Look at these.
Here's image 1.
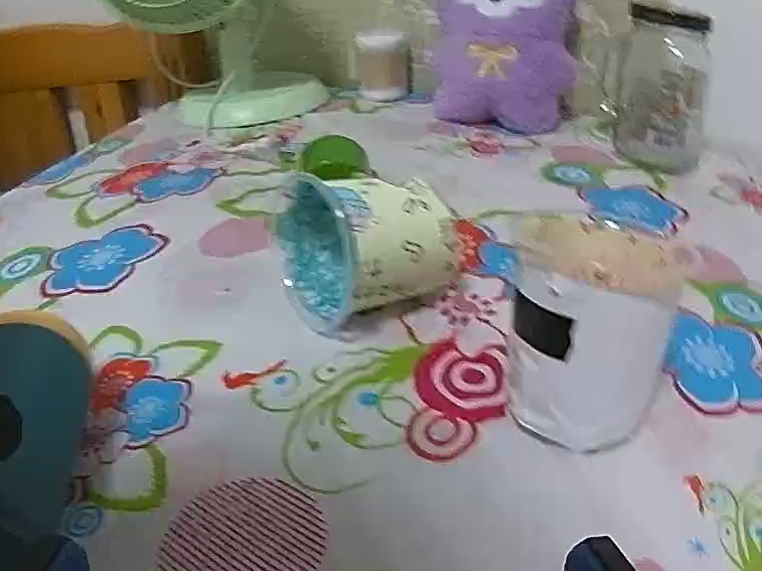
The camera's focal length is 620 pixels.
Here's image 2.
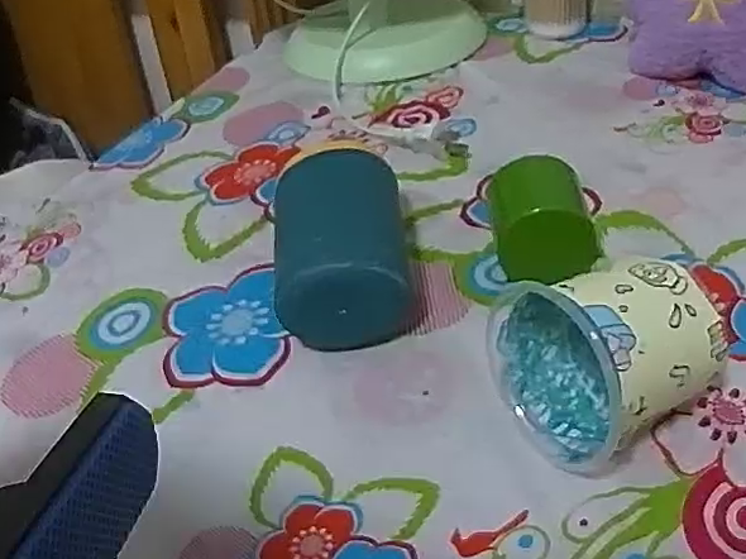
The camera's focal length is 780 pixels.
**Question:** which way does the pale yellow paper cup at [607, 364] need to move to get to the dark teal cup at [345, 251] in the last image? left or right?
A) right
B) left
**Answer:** B) left

